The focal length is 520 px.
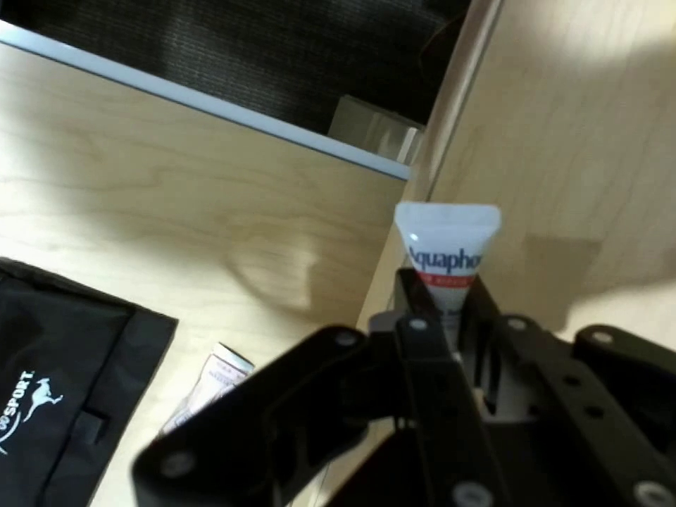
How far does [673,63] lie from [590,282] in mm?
106

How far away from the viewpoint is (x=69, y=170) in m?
0.268

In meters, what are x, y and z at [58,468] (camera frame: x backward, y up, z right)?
(-0.311, -0.128, -0.167)

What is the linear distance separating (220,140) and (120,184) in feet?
0.189

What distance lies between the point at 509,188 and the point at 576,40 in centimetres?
6.6

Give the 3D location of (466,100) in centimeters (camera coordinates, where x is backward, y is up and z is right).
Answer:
(-21.5, 6.4, 5.4)

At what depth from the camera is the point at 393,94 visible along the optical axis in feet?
3.223

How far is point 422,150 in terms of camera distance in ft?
0.791

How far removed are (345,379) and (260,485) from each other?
3.3 cm

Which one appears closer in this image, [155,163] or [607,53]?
[607,53]

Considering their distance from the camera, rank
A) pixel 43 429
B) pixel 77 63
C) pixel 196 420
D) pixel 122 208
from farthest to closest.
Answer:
1. pixel 43 429
2. pixel 122 208
3. pixel 77 63
4. pixel 196 420

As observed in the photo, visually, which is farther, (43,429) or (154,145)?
(43,429)

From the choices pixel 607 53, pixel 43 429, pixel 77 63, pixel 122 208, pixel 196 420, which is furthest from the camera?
pixel 43 429

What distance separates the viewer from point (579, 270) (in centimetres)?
25.5

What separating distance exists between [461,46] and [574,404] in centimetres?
17.7

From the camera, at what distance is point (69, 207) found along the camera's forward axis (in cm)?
27.4

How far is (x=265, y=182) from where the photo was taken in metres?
0.287

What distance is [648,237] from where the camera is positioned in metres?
0.256

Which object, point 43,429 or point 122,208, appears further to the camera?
point 43,429

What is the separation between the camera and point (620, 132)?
23.3 cm

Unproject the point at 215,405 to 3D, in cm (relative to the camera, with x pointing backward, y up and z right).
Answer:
(-9.8, -2.9, -2.3)

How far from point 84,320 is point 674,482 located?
0.283 m

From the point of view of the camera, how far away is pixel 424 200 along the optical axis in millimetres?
228
